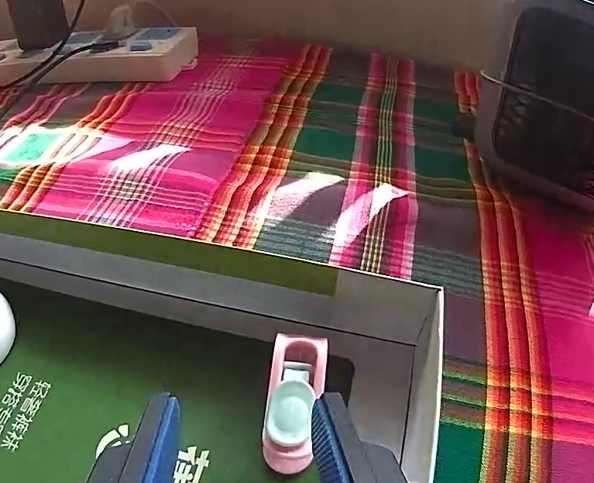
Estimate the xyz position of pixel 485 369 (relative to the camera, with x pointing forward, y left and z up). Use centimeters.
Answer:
(18.1, -7.9, -5.1)

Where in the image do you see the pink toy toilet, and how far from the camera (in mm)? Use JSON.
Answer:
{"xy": [295, 404], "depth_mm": 141}

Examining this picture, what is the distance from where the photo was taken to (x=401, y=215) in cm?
24.4

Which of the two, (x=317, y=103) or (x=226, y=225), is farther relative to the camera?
(x=317, y=103)

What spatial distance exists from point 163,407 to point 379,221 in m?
0.164

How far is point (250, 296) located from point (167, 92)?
231 millimetres

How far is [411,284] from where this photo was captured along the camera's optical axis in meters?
0.163

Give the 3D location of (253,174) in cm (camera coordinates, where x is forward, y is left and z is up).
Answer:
(27.0, 2.4, 3.9)

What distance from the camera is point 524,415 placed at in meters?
0.165

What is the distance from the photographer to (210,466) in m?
0.145

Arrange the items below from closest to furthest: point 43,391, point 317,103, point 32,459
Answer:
point 32,459
point 43,391
point 317,103

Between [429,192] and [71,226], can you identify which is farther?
[429,192]

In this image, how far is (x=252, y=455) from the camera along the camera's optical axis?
0.488 feet

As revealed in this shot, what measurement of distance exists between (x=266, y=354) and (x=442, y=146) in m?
0.203

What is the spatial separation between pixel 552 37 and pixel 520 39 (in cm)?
1.9

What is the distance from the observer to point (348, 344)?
182 millimetres

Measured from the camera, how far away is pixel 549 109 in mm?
239

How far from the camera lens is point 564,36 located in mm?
212
